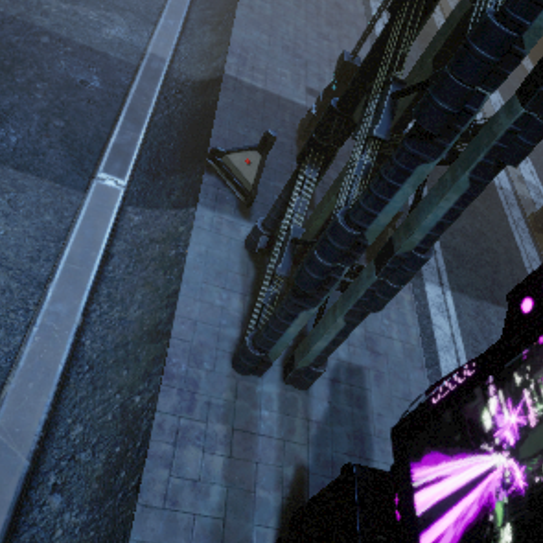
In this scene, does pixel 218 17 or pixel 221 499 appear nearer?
pixel 221 499

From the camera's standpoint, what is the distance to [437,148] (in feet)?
20.5

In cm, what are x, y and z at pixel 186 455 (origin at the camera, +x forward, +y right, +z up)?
(880, -115, -249)

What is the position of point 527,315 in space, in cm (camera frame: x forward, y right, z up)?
(516, 225, -36)

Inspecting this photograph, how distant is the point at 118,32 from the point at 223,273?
9101 mm

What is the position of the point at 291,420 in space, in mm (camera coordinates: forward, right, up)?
(9813, 355, -2284)

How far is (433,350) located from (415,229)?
5.47 meters

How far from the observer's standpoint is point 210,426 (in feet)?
30.2

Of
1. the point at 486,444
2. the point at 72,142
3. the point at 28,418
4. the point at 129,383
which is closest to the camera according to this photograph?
the point at 486,444

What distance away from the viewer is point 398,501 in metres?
6.31

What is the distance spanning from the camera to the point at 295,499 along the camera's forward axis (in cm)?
908

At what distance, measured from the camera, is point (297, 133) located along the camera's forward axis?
14.7 meters

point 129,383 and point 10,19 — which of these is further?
point 10,19

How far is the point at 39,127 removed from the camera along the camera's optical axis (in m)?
12.7

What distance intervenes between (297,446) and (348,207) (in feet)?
13.4

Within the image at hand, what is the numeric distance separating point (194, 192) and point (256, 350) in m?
4.23

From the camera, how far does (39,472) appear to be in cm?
893

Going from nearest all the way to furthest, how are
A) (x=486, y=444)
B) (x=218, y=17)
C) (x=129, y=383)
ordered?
(x=486, y=444) → (x=129, y=383) → (x=218, y=17)

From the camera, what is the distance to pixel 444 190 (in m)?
6.82

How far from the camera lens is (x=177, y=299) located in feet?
33.9

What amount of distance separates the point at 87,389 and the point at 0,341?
1.56 meters

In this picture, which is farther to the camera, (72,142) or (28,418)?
(72,142)

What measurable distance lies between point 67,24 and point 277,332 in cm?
1123
